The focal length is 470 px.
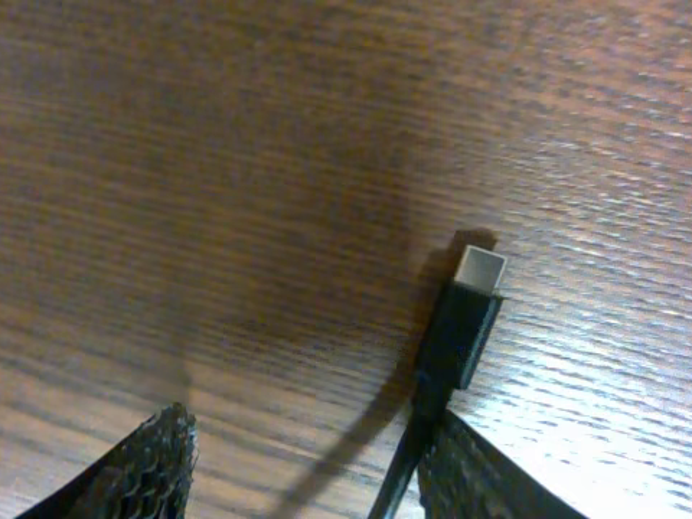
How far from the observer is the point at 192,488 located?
0.110m

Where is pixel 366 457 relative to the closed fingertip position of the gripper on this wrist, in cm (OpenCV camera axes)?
(1.2, 0.9, 1.0)

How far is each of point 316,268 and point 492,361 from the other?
40mm

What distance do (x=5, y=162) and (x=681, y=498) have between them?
15.6 centimetres

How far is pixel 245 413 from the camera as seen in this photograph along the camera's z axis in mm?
104

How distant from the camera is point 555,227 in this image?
8.8cm

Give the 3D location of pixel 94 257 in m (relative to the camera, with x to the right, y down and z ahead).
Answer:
(-0.054, 0.000, 0.097)

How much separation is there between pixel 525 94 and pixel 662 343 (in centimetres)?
5.3

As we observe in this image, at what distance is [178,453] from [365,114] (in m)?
0.071

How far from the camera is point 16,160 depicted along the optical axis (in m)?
0.092

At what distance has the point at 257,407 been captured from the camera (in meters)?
0.103

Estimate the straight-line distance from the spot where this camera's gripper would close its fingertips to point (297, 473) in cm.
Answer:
2.0

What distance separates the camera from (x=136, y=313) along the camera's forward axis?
9.9cm

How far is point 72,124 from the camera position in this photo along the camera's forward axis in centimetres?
9.0

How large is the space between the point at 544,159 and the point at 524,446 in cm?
5.9

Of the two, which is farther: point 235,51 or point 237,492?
point 237,492

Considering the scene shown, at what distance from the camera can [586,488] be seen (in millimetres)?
101

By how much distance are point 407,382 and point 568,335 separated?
0.032m

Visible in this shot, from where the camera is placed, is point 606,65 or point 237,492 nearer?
point 606,65

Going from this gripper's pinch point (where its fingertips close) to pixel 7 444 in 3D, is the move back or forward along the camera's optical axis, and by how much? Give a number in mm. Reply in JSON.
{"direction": "forward", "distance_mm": 18}

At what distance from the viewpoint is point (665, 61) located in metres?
0.080

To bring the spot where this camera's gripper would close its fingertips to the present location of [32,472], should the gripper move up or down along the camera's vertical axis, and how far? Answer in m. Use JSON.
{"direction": "down", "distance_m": 0.020}

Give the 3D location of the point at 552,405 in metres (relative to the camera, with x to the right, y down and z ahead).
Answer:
(0.041, 0.029, 0.097)

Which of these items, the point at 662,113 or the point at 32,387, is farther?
the point at 32,387

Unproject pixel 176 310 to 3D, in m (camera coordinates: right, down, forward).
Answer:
(-0.037, 0.011, 0.099)
